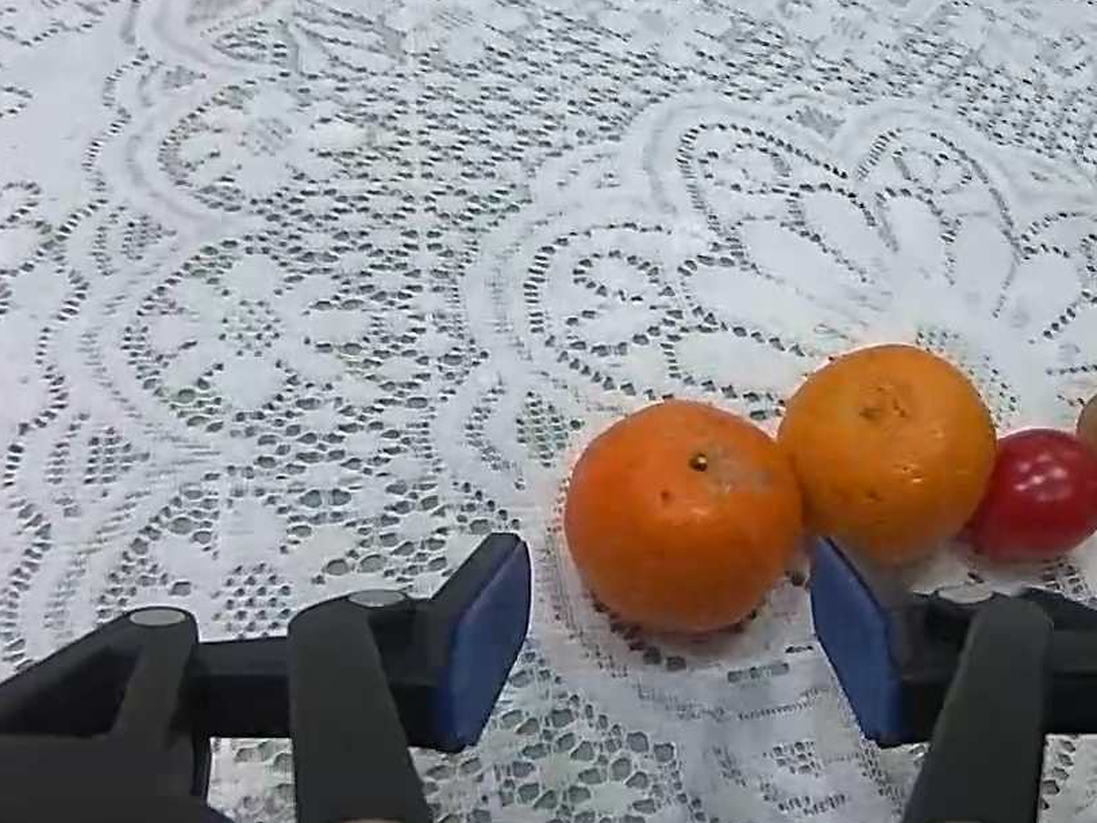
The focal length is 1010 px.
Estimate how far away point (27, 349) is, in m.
0.205
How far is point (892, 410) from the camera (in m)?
0.197
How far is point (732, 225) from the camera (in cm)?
28.4
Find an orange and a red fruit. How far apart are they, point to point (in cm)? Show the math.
Orange: at (885, 434), depth ≈ 19.4 cm
Red fruit: at (1051, 488), depth ≈ 20.5 cm
Gap across the image ≈ 4.2 cm
Depth gap = 20.5 - 19.4 = 1.1 cm
Straight-line distance = √(gap across the image² + depth gap²) = √(4.2² + 1.1²) = 4.3 cm
